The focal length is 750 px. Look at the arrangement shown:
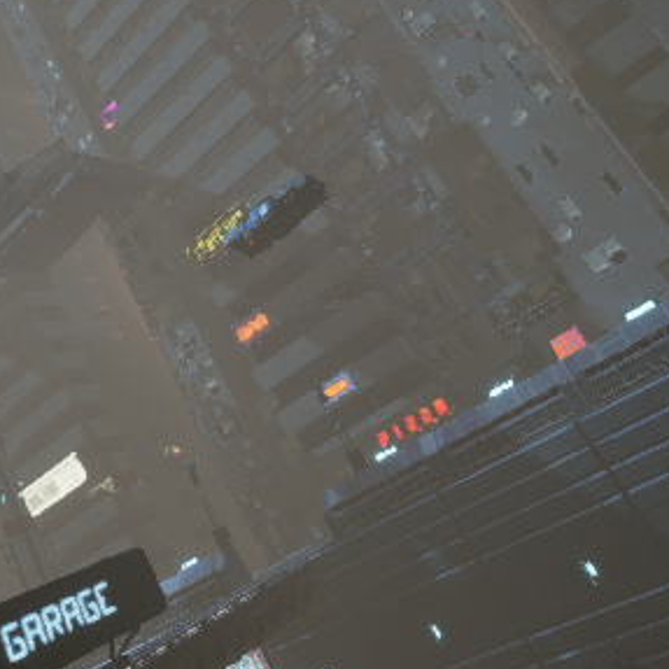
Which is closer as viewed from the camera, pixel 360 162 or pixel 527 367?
pixel 527 367

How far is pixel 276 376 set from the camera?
4510cm

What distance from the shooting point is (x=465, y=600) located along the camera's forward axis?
31.1 m

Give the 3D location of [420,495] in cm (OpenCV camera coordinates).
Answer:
(330, 658, 3224)

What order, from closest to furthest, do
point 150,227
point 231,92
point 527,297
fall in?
point 527,297 → point 231,92 → point 150,227

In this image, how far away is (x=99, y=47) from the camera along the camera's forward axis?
5015cm

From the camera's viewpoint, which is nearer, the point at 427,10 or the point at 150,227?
the point at 427,10

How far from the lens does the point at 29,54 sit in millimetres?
55109

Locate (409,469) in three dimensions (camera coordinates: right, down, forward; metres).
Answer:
(2.84, 5.55, 32.27)

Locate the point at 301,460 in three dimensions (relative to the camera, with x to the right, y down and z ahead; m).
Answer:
(-2.21, 7.33, 44.56)

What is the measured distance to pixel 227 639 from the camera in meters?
26.9

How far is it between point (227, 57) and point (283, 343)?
18617mm

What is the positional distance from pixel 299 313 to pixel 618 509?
21.4 m

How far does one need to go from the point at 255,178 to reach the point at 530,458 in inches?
968

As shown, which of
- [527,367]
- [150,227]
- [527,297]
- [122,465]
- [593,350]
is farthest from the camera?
[122,465]

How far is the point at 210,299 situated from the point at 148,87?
49.3 feet

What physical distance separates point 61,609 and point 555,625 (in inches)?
740

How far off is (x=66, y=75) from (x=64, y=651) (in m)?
47.0

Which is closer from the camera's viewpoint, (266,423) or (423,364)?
(423,364)

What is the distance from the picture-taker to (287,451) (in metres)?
48.5

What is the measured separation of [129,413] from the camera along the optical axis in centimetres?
5991

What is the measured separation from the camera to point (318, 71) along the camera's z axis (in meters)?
46.5

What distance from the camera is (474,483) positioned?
3059 cm
